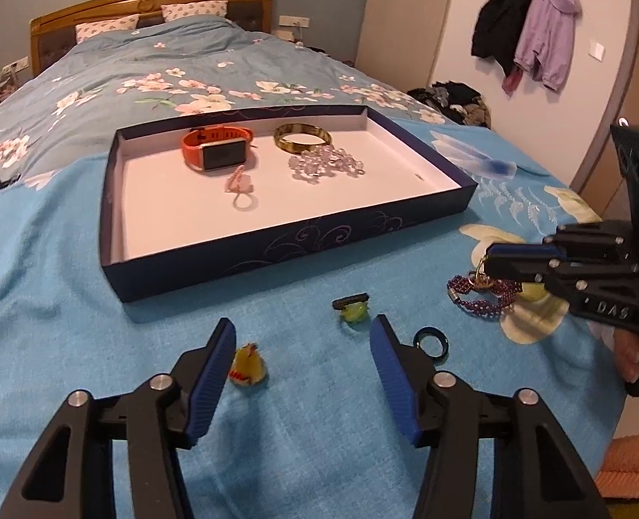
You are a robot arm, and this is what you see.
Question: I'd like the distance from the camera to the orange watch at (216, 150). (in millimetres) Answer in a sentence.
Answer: The orange watch at (216, 150) appears at a camera distance of 227 millimetres.

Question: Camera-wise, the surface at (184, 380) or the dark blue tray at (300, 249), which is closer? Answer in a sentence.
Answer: Depth-wise, of the surface at (184, 380) and the dark blue tray at (300, 249), the nearer is the surface at (184, 380).

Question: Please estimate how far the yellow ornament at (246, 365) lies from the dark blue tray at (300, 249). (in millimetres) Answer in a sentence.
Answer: Going straight from the yellow ornament at (246, 365) to the dark blue tray at (300, 249) covers 81 millimetres.

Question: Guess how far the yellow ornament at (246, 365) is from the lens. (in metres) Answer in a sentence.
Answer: The camera is separated from the yellow ornament at (246, 365) by 0.127 metres.

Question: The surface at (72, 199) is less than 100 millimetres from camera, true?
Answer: No

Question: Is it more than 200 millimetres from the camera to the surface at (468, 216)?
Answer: Yes

